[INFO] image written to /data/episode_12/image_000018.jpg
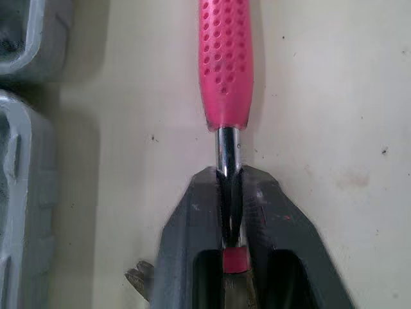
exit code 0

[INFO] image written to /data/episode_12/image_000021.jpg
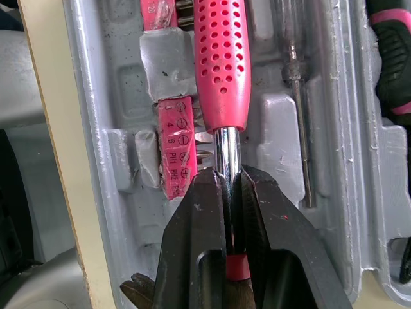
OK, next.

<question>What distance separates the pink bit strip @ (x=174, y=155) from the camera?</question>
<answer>Somewhere near 119 millimetres.</answer>
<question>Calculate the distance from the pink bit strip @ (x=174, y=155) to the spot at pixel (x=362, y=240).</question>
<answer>Approximately 95 millimetres.</answer>
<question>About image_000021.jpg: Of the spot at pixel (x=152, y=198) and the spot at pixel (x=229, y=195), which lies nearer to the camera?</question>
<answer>That's the spot at pixel (x=229, y=195).</answer>
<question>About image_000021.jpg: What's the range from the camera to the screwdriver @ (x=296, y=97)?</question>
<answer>The screwdriver @ (x=296, y=97) sits about 117 millimetres away.</answer>
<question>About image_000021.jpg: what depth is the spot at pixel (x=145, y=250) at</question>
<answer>Depth: 136 millimetres.</answer>
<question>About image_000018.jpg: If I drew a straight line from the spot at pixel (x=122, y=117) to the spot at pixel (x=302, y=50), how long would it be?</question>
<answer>The distance is about 82 millimetres.</answer>
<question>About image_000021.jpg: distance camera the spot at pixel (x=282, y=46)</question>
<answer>That's 118 millimetres.</answer>
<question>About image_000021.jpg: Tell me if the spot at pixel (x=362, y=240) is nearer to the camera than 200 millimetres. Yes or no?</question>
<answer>yes</answer>
